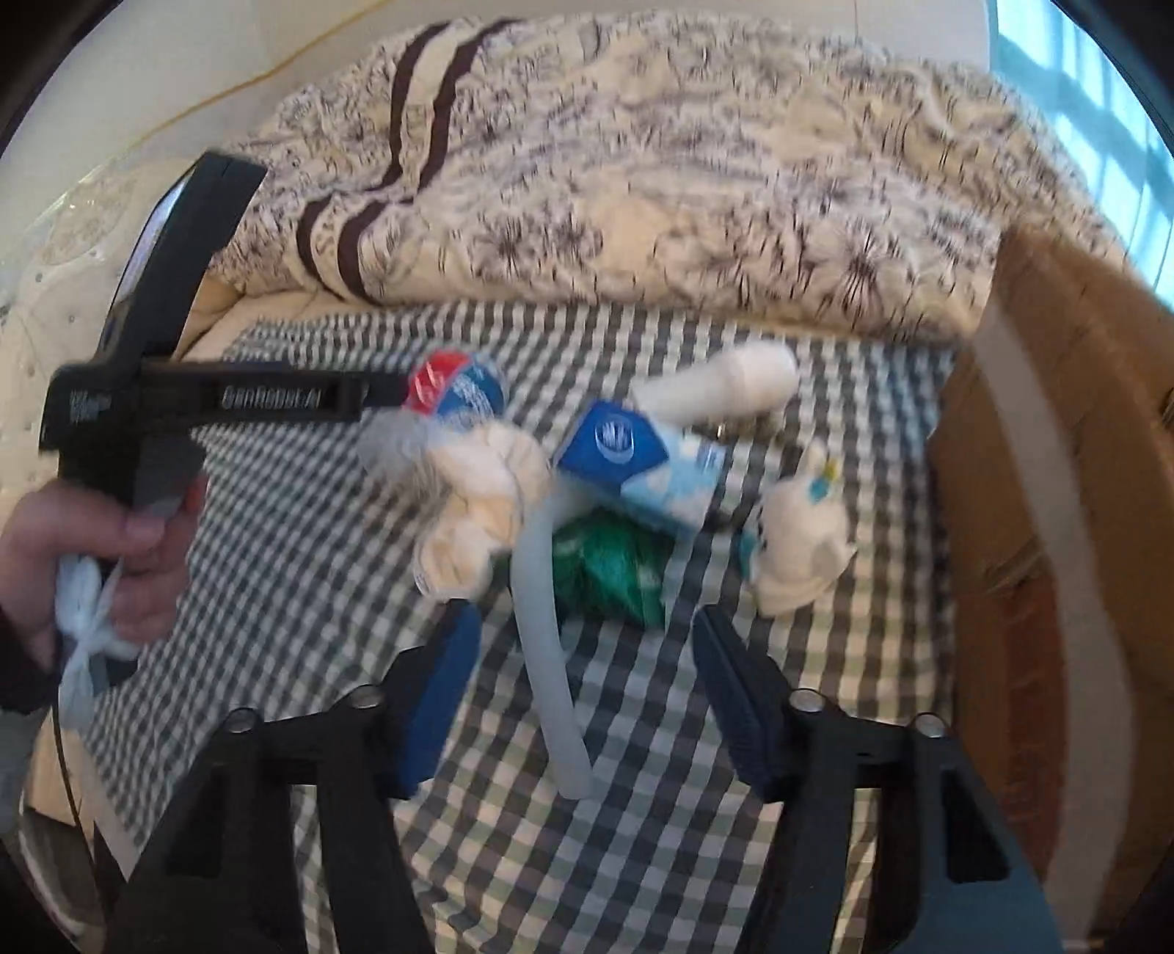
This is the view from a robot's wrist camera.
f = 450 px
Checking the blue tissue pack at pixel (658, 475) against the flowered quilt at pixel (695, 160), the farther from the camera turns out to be the flowered quilt.
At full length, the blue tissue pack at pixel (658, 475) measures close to 3 inches.
